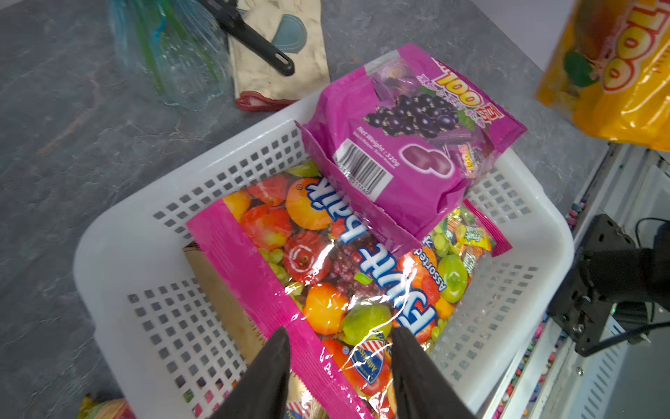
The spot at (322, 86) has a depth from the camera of 0.336 meters.
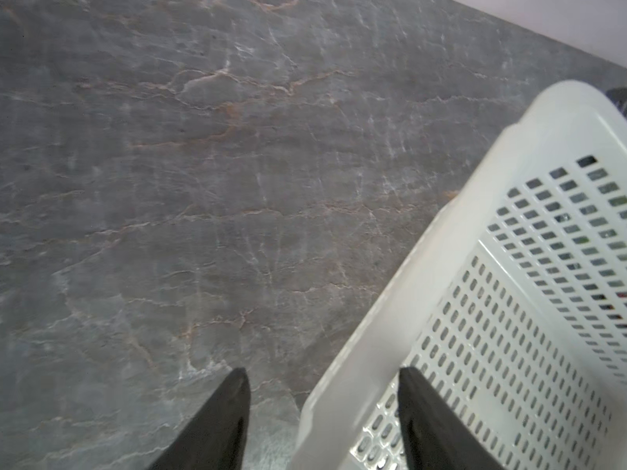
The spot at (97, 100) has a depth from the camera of 0.170 meters.
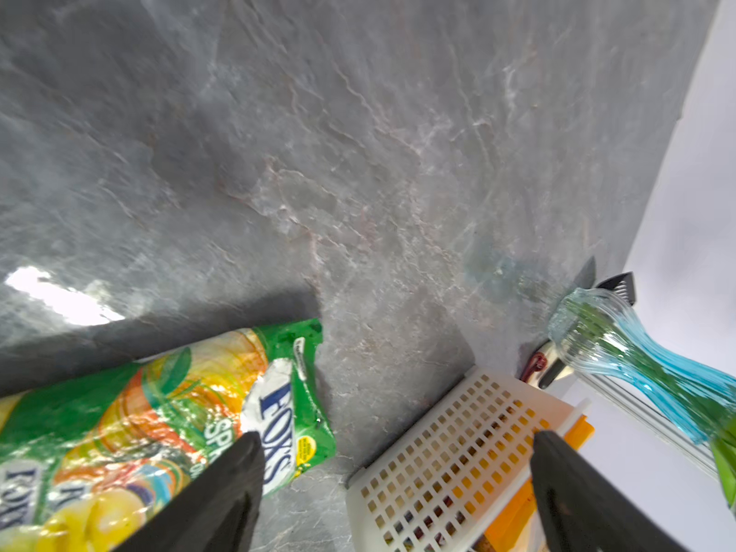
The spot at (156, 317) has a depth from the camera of 0.136 meters.
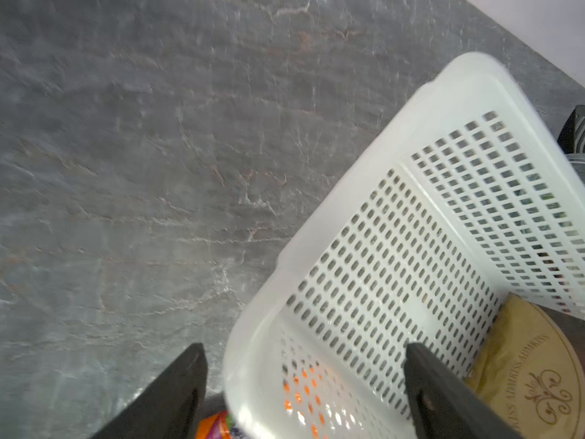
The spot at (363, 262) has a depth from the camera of 0.220 meters.
